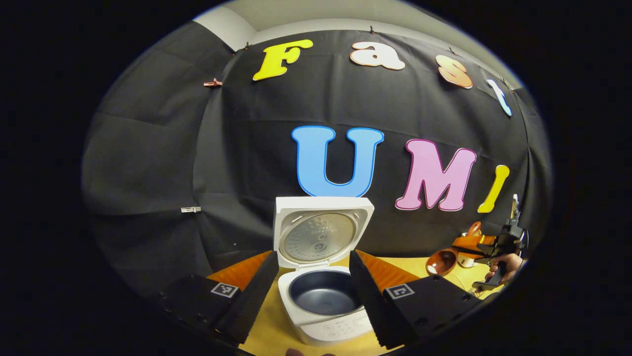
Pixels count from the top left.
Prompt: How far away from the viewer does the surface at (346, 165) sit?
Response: 56.8 centimeters

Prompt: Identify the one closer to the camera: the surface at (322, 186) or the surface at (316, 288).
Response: the surface at (316, 288)

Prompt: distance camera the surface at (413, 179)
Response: 51.1 centimeters

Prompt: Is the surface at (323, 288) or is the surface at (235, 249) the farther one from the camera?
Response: the surface at (235, 249)

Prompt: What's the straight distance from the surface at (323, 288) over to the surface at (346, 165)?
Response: 48.9 centimeters

